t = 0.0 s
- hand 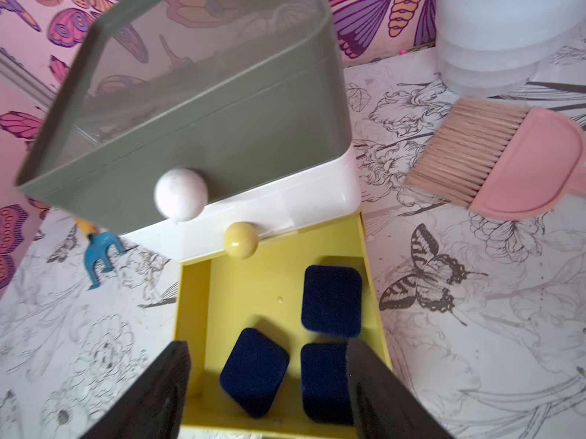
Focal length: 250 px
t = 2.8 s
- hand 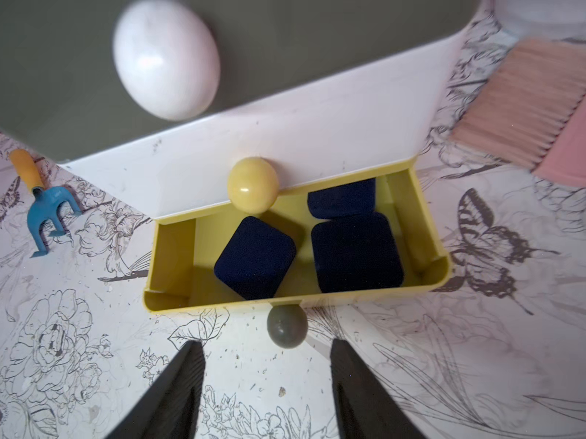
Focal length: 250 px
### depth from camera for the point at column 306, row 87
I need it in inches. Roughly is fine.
4 inches

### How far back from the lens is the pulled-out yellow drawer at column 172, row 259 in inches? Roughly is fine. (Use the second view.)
8 inches

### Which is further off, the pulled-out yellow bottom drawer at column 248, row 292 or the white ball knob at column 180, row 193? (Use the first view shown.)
the pulled-out yellow bottom drawer

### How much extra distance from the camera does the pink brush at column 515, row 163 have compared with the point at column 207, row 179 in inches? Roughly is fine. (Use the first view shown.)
4 inches

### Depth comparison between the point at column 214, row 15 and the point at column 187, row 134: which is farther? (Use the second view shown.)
the point at column 187, row 134

